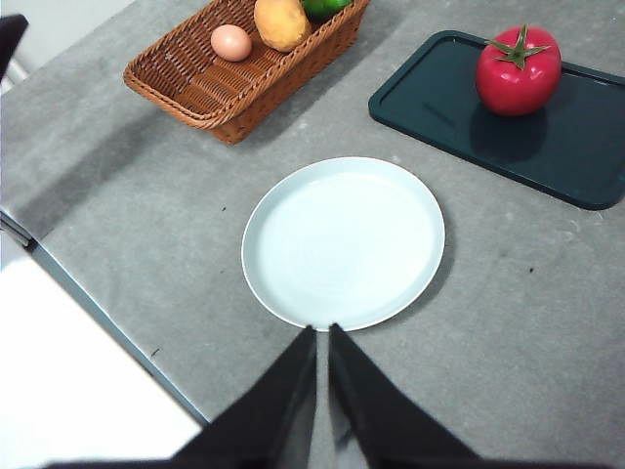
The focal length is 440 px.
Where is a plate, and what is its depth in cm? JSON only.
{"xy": [342, 241], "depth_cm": 41.1}
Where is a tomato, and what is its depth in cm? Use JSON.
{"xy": [518, 68], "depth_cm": 39.7}
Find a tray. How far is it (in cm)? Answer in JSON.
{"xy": [576, 147], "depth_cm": 41.2}
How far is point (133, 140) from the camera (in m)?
0.568
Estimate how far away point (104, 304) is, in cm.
43.5
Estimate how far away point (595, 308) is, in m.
0.335
